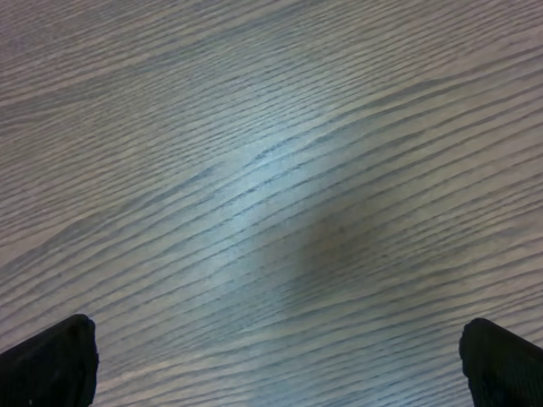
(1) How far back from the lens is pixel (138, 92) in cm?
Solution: about 27.1 cm
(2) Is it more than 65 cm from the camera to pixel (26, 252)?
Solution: no
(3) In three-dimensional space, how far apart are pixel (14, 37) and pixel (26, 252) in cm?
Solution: about 16.0 cm
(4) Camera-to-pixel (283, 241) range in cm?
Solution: about 26.4 cm
